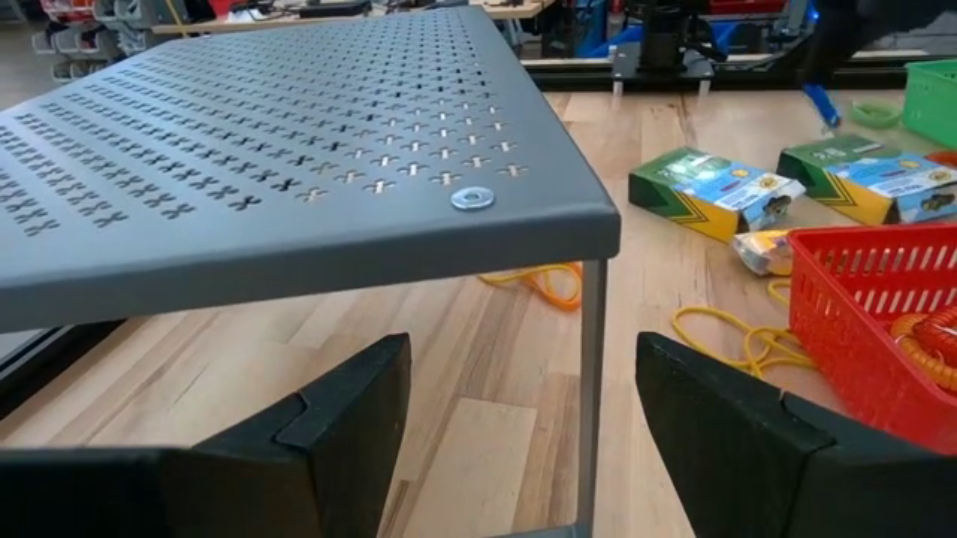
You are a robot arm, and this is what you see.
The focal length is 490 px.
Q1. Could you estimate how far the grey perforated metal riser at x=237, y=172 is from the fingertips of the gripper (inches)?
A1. approximately 3.7 in

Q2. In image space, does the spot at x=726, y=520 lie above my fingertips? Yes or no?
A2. no

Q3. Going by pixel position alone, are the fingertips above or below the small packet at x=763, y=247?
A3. below

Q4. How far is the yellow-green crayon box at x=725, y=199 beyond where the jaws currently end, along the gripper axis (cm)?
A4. approximately 24.5 cm

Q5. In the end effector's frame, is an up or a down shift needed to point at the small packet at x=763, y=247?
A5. down

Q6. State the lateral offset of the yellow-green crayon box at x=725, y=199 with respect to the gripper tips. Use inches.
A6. right: 6.4 in

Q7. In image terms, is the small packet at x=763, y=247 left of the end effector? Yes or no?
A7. no

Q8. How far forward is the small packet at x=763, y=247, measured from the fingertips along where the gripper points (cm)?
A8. approximately 19.4 cm

